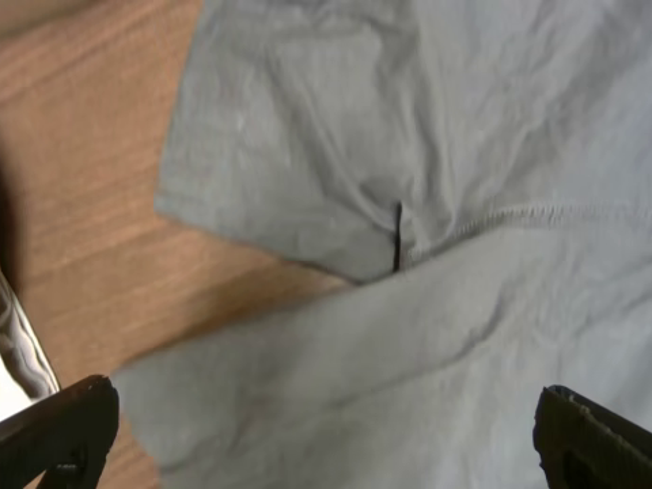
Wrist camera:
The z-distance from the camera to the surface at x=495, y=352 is 29.4 centimetres.
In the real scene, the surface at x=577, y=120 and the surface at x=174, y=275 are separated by 29.5 centimetres, point to point.
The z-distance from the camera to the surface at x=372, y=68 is 30.3 centimetres.
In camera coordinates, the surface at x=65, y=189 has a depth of 30.8 centimetres.
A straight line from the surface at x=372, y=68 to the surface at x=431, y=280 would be 15.1 centimetres long.
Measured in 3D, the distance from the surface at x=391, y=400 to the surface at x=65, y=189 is 26.8 centimetres.
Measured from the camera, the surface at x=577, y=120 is 29.7 centimetres away.
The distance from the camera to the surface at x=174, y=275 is 30.4 centimetres.
